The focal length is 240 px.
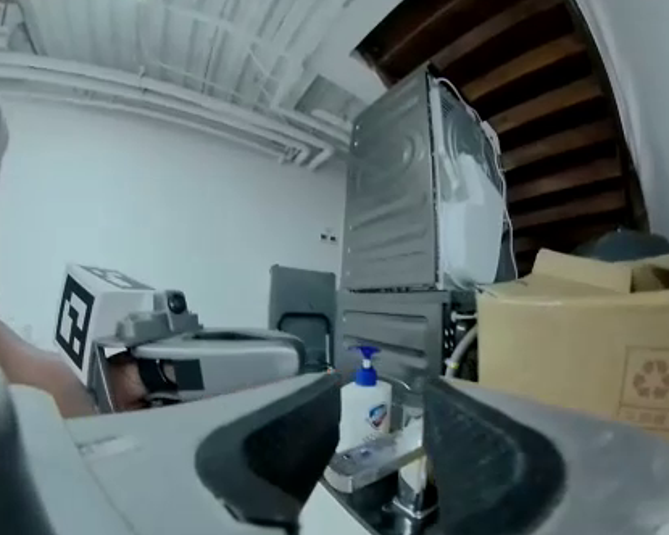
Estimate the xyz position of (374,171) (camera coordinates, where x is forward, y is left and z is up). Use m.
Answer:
(0.892, -0.148, 0.373)

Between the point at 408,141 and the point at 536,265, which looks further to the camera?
the point at 408,141

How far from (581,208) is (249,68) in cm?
289.6

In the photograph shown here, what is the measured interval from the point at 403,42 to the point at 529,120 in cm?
94.7

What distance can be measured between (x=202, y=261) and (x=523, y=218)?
9.119 ft

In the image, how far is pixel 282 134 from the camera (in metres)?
2.169

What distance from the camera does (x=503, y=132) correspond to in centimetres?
123.7

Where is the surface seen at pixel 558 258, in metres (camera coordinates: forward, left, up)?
(0.486, -0.596, 0.015)

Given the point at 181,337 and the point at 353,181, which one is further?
the point at 353,181

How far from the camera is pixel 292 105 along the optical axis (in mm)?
1811

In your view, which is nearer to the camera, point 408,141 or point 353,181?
point 408,141

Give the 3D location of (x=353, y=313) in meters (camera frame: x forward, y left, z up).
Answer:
(0.905, -0.069, -0.172)

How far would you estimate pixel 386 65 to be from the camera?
133.9 centimetres

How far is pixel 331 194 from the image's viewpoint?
274.7cm

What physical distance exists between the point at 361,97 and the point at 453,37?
81.7 cm

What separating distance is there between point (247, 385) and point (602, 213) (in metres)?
2.272

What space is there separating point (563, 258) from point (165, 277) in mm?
2464

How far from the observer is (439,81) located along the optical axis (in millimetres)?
718

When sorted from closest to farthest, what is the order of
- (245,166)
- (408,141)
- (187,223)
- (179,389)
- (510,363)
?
(179,389) → (510,363) → (408,141) → (187,223) → (245,166)

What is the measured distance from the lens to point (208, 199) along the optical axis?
210.8 cm

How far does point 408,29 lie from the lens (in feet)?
3.546

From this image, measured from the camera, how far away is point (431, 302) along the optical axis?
0.608 metres

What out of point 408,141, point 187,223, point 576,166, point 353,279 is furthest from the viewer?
point 187,223
